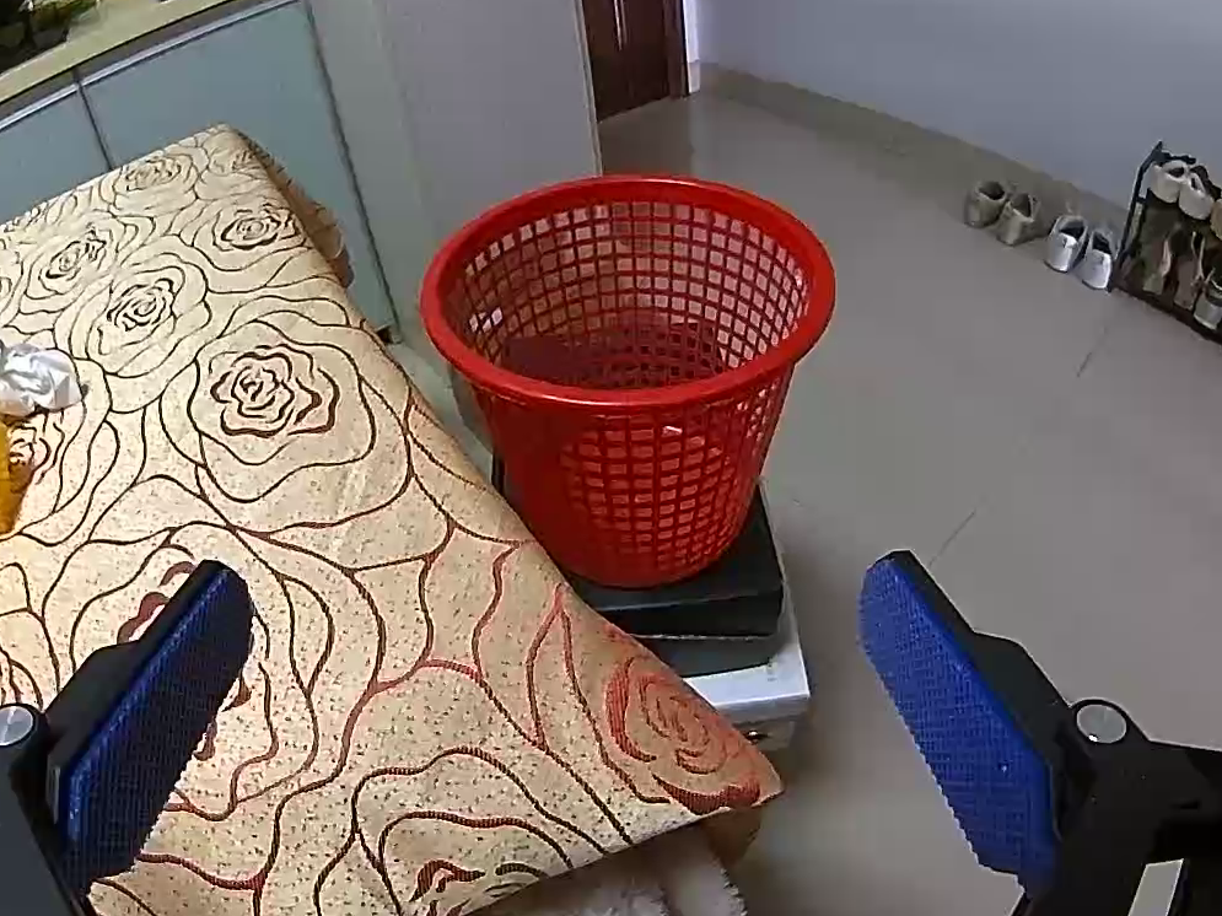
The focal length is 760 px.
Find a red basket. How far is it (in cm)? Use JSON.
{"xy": [625, 330], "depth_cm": 49.8}
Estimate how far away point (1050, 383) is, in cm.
113.8
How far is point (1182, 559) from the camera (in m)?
0.806
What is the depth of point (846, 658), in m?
0.839
